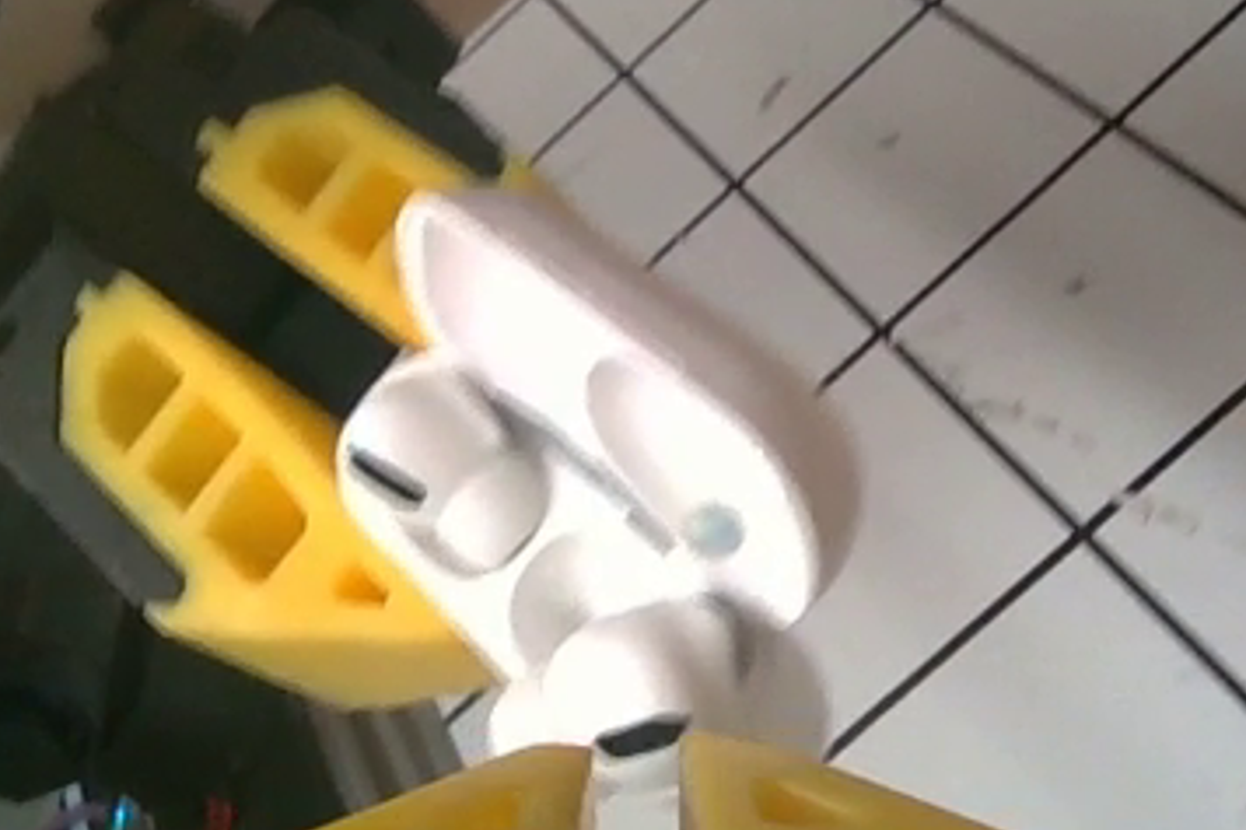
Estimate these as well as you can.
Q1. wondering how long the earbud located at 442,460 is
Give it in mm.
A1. 22 mm

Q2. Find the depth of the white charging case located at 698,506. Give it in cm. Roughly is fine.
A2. 12 cm

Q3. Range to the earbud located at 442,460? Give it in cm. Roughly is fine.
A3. 14 cm

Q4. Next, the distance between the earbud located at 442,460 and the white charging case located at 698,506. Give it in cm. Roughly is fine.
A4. 3 cm

